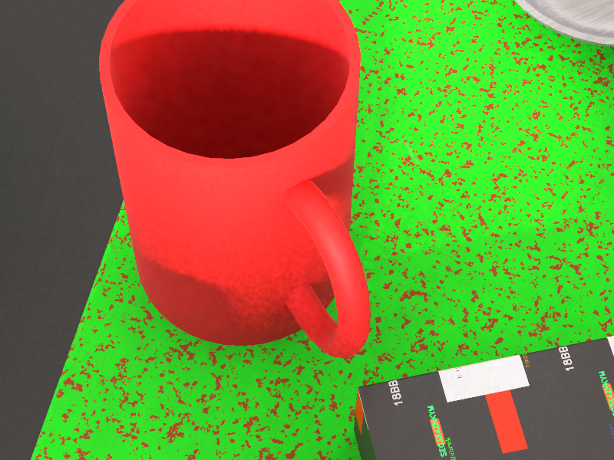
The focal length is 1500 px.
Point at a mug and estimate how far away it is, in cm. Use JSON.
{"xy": [247, 211], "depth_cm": 43.3}
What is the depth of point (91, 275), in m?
1.513
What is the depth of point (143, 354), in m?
0.509
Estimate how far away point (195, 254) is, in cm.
45.8
